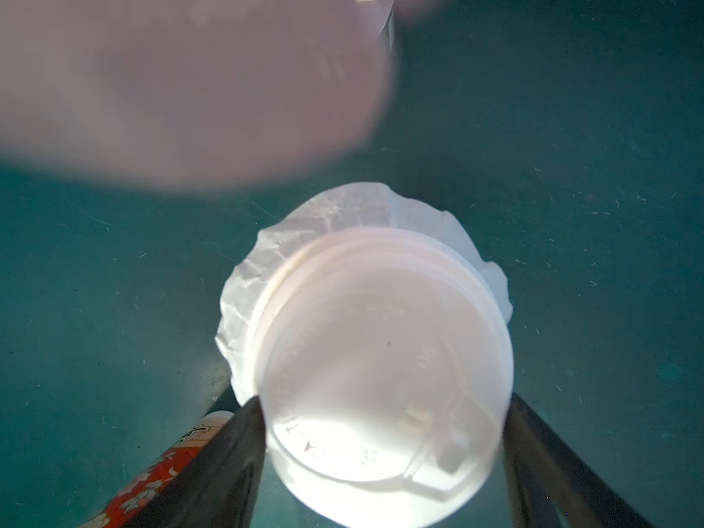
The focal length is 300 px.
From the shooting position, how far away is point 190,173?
29.2 centimetres

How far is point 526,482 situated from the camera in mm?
81

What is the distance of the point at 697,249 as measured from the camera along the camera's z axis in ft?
0.770

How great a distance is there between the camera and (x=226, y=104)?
0.281 metres

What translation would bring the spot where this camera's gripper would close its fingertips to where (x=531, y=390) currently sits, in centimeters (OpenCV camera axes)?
(15.8, 6.2, 16.8)

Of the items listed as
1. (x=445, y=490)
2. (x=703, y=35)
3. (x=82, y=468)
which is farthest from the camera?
(x=82, y=468)

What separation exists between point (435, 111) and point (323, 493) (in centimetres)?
26.5

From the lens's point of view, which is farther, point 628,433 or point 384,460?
point 628,433

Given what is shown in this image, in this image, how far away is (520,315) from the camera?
0.853ft

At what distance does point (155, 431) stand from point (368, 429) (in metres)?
0.331

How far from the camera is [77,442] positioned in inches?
13.14

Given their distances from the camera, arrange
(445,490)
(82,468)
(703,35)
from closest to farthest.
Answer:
1. (445,490)
2. (703,35)
3. (82,468)

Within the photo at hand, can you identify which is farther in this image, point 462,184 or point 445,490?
point 462,184

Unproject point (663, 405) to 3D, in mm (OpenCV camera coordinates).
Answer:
(283, 120, 251)

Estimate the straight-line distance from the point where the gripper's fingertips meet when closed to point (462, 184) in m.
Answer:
0.218

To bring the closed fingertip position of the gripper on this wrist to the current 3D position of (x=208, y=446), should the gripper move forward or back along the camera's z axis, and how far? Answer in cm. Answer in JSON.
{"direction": "back", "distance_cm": 1.8}

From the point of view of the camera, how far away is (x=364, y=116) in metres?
0.263

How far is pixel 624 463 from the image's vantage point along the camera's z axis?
26.0 centimetres

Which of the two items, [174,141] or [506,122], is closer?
[506,122]

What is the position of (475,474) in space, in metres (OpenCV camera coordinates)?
(0.035, 0.055, 0.083)

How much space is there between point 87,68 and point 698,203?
22.48 inches

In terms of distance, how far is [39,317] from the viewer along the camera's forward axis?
32.8cm

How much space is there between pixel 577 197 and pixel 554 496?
25.7 centimetres

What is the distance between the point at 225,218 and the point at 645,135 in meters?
0.383

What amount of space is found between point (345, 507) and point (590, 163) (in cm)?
30.0

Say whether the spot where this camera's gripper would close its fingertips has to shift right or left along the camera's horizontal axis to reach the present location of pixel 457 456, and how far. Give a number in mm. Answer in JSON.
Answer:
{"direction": "right", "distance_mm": 21}

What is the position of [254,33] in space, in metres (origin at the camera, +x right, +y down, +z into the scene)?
(-0.088, -0.197, 0.271)
